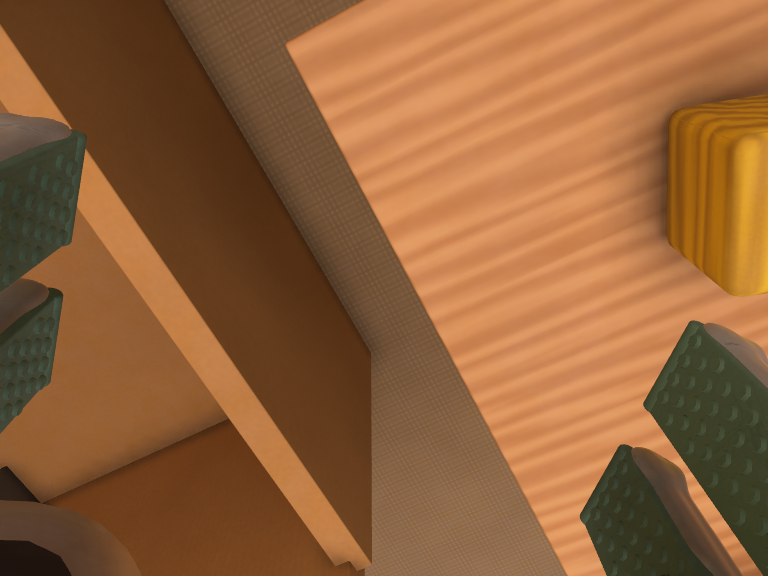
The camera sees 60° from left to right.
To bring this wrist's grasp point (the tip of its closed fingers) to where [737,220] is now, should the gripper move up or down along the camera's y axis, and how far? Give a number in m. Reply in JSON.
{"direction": "up", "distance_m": 0.042}

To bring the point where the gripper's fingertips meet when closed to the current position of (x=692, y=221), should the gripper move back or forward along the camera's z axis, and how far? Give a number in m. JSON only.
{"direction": "forward", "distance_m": 0.213}

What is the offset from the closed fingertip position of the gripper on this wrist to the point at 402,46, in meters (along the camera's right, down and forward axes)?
(0.013, -0.135, 0.213)

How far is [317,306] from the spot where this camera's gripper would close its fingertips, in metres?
0.932

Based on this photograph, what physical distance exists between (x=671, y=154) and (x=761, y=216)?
0.234ft

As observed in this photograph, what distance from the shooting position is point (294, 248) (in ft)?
3.536

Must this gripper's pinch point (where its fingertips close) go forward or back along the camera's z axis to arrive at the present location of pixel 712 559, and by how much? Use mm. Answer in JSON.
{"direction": "back", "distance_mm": 18}

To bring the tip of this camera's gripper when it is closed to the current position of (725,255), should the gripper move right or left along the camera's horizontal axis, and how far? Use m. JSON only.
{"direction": "right", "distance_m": 0.163}

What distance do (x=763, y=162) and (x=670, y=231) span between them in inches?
3.42

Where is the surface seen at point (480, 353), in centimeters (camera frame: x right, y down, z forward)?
(6.0, 4.1, 41.4)

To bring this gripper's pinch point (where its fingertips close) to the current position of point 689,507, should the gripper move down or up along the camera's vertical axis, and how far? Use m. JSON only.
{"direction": "down", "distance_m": 0.029}

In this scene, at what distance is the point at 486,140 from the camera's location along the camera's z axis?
0.361 m

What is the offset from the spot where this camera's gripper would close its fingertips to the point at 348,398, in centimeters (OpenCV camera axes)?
(-4.9, 15.2, 86.5)

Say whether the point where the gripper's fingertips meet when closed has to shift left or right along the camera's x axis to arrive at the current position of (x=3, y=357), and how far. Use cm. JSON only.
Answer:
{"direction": "left", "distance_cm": 5.6}

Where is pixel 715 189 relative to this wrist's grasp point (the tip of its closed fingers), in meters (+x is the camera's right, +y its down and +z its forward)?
(0.158, -0.058, 0.183)

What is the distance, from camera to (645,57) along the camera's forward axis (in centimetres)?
34.6

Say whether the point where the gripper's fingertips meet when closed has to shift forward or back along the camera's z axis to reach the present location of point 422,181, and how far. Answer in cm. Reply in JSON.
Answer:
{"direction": "forward", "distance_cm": 24.1}

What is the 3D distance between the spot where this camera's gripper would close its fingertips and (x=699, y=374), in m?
0.061

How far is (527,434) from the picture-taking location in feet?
1.441

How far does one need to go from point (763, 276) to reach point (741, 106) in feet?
0.285
